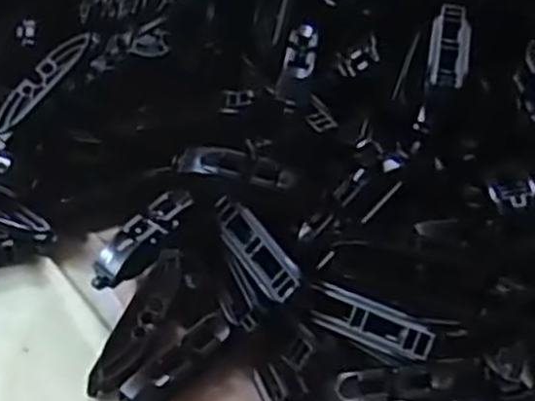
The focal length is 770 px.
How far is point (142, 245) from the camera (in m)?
0.381
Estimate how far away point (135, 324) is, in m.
0.365
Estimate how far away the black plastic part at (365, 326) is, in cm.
35.8
